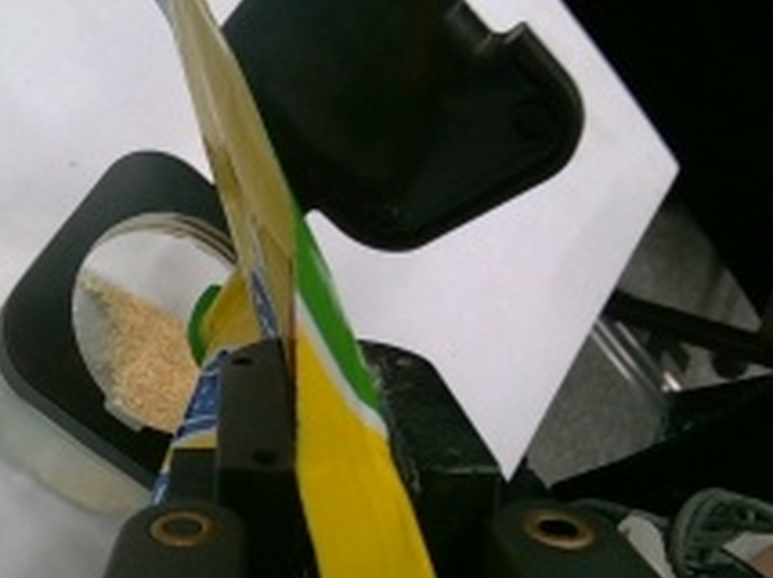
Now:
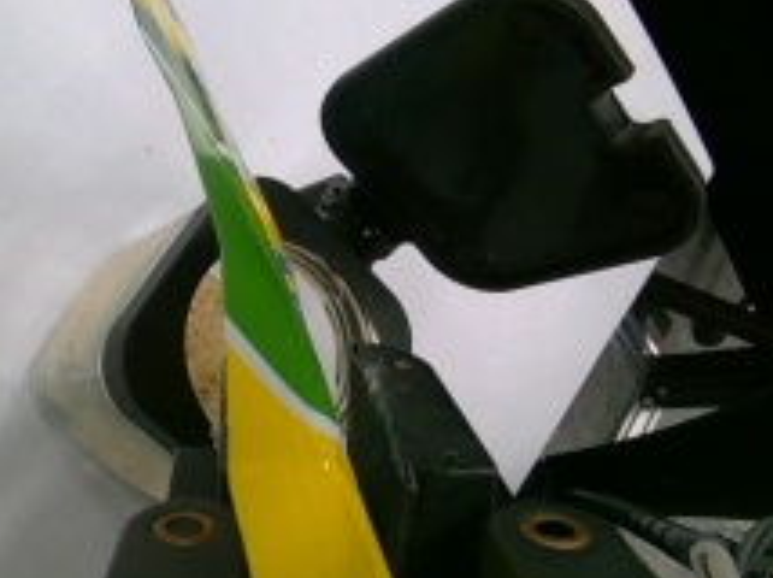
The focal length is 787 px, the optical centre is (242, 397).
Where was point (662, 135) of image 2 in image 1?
[521, 39]
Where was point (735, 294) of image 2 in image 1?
[751, 322]
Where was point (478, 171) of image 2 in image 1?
[360, 116]
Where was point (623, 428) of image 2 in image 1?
hidden
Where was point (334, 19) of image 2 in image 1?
hidden
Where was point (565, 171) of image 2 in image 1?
[440, 100]
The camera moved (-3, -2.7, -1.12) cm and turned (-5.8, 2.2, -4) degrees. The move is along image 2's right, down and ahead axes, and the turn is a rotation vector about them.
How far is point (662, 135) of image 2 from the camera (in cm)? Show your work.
Same point in image 1: (521, 39)
Lens distortion: small
Without the rotation = (521, 39) rotated by (5.8, -2.2, 4) degrees = (529, -36)
Shift in y = -36 − 135 = -171 px
Pixels from centre = -36 − 397 = -433 px
Depth = (focal length × move down − pixels from centre × move ahead) ÷ shift = (787 × (-2.7) − (-433) × (-1.12)) ÷ (-171) = (-2124.9 − 484.96) ÷ (-171) = -2609.86 ÷ (-171) = 15.3 cm
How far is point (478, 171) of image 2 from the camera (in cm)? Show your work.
Same point in image 1: (360, 116)
Lens distortion: small
Without the rotation = (360, 116) rotated by (5.8, -2.2, 4) degrees = (356, 33)
Shift in y = 33 − 171 = -138 px
Pixels from centre = 33 − 397 = -364 px
Depth = (focal length × move down − pixels from centre × move ahead) ÷ shift = (787 × (-2.7) − (-364) × (-1.12)) ÷ (-138) = (-2124.9 − 407.68) ÷ (-138) = -2532.58 ÷ (-138) = 18.4 cm
